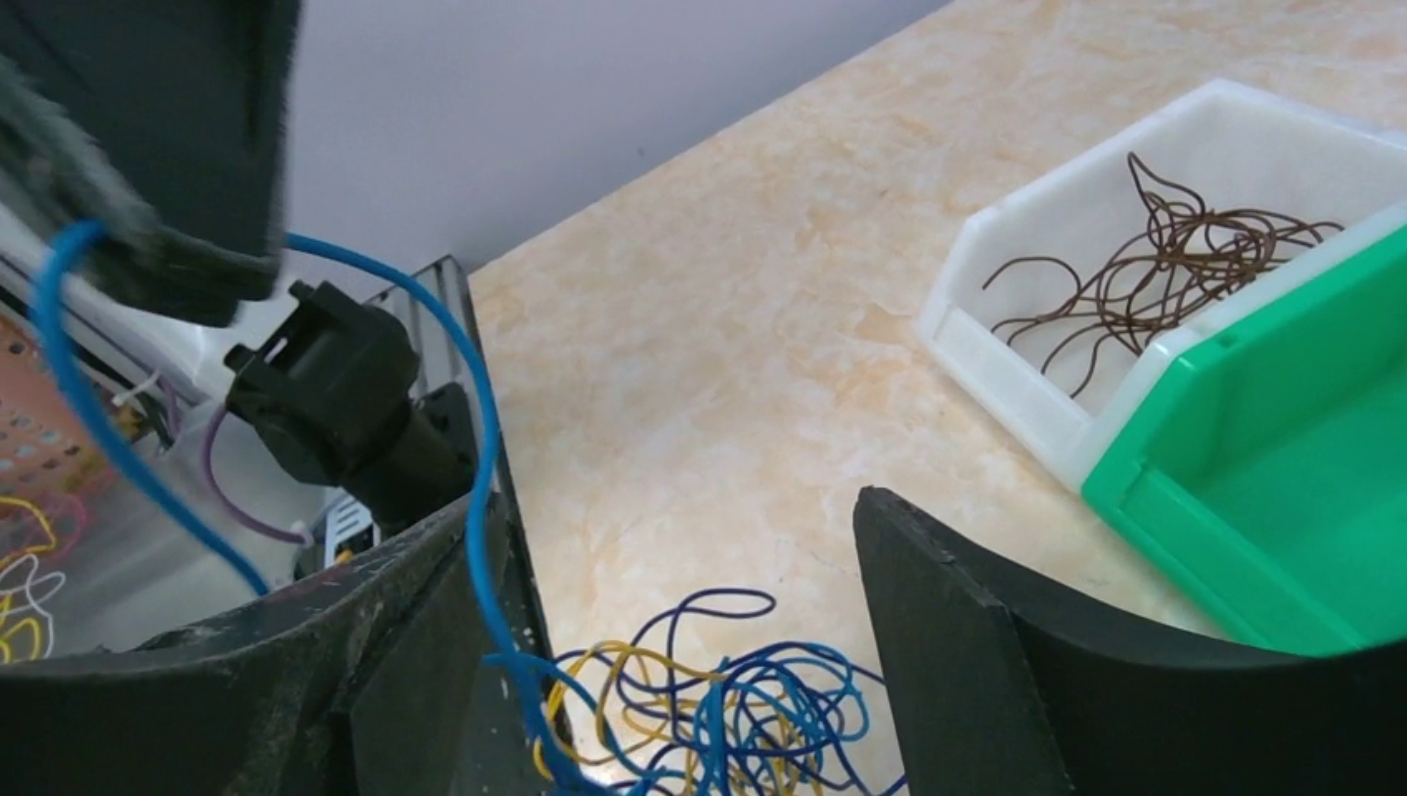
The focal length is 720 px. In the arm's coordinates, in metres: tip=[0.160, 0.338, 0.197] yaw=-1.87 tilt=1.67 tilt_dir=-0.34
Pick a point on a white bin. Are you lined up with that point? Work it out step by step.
White bin: at (1258, 150)
Where the gripper would land if lowered straight down: (859, 789)
Offset right in the image ≈ 0.236 m
Offset up in the image ≈ 0.221 m
Image right, in the arm's axes = (cos(yaw), sin(yaw)) = (cos(-1.87), sin(-1.87)) = (-0.295, -0.956)
Image up, in the arm's axes = (-sin(yaw), cos(yaw)) = (0.956, -0.295)
Move = offset right × image right + offset up × image up = 0.236 × (-0.295, -0.956) + 0.221 × (0.956, -0.295) = (0.142, -0.291) m
New position = tip + move = (0.160, 0.338) + (0.142, -0.291) = (0.302, 0.047) m
Distance to move = √(0.142² + (-0.291)²) = 0.324 m
Lined up (within 0.02 m)? 0.324 ≥ 0.02, so no
